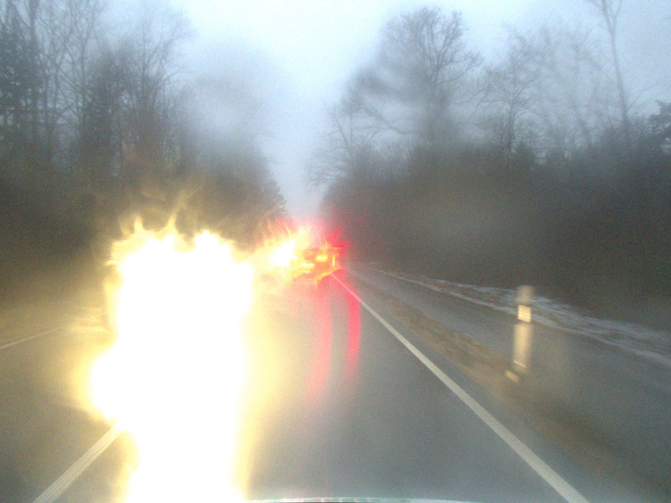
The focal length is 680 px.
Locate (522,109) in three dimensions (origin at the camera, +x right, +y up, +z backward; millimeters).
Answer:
(7491, 5430, -27298)

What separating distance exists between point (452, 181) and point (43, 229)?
27440mm

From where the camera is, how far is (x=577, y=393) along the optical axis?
7.82 meters

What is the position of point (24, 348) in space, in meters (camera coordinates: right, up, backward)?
(-5.23, -1.55, -11.27)

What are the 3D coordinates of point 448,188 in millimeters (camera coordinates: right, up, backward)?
(7503, 4024, -45355)

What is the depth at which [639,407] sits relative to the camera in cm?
737

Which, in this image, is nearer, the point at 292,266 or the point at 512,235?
the point at 512,235

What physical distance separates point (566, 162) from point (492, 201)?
18.6 m

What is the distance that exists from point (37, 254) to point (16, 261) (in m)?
0.79

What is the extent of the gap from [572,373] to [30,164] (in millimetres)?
38085

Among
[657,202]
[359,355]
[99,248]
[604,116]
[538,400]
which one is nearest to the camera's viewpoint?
[538,400]

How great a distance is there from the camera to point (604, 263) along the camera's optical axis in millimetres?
19066

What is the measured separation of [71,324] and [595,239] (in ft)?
50.0

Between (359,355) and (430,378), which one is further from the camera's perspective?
(359,355)

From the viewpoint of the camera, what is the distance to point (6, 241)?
24.2 metres

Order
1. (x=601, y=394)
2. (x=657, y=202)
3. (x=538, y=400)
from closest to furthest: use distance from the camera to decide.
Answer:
(x=538, y=400) < (x=601, y=394) < (x=657, y=202)

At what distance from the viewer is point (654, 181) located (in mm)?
18061

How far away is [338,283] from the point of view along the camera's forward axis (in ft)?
84.8

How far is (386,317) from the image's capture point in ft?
49.4

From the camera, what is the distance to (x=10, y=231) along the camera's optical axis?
79.2 ft

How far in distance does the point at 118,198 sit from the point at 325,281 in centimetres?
1825

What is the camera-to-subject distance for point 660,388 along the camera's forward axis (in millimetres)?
8333

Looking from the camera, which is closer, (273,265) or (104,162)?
(273,265)
